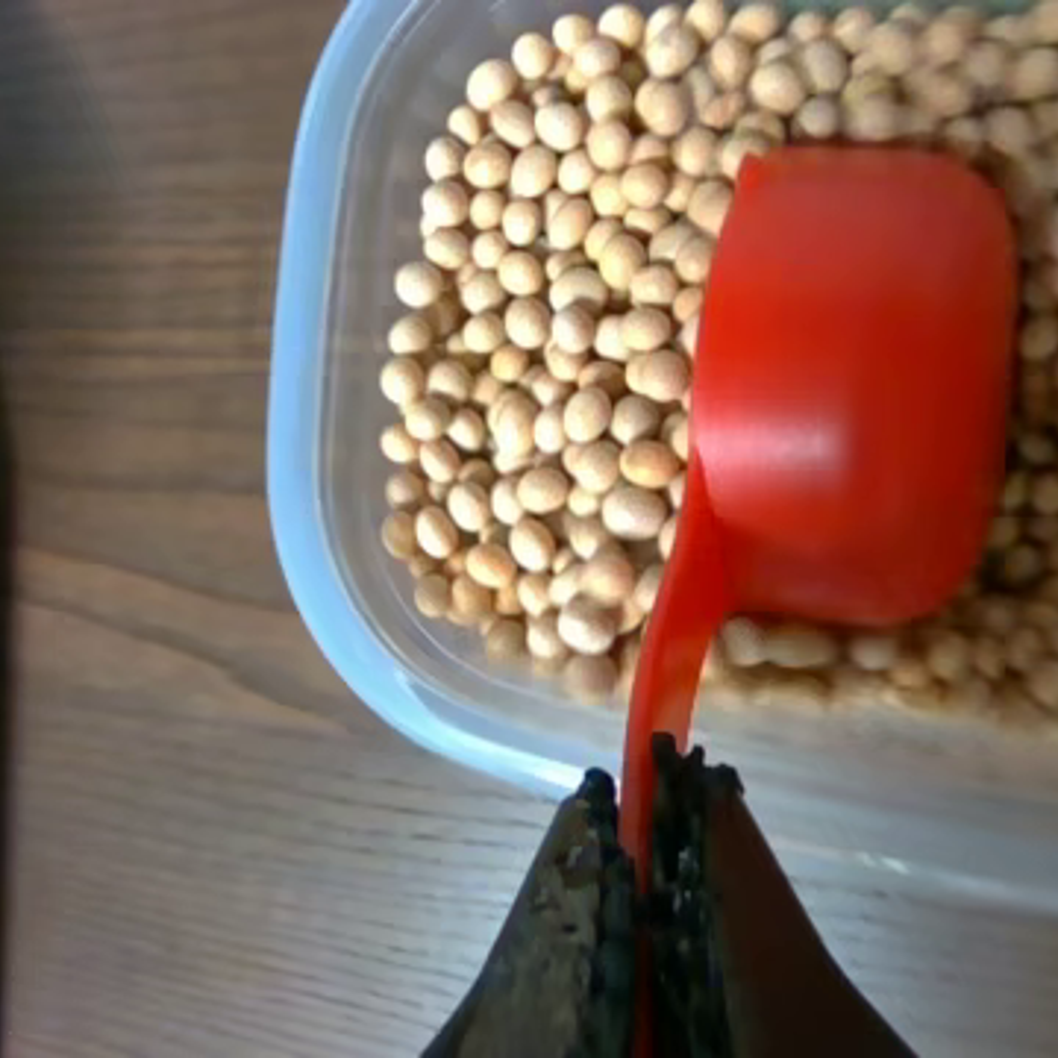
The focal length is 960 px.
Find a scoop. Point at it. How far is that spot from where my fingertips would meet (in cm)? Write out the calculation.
Where the fingertips would meet: pixel (618, 874), depth ≈ 9.5 cm
Scoop: pixel (847, 424), depth ≈ 10.6 cm
Forward = object depth − fingertip depth = 10.6 − 9.5 = 1.1 cm
Right of the fingertips ≈ 2.6 cm
Down from the fingertips ≈ -4.6 cm
Straight-line distance = √(forward² + right² + down²) = √(1.1² + 2.6² + (-4.6)²) = 5.4 cm
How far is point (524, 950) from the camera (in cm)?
6.9
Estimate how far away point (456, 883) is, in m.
0.203
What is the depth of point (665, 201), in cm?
13.2
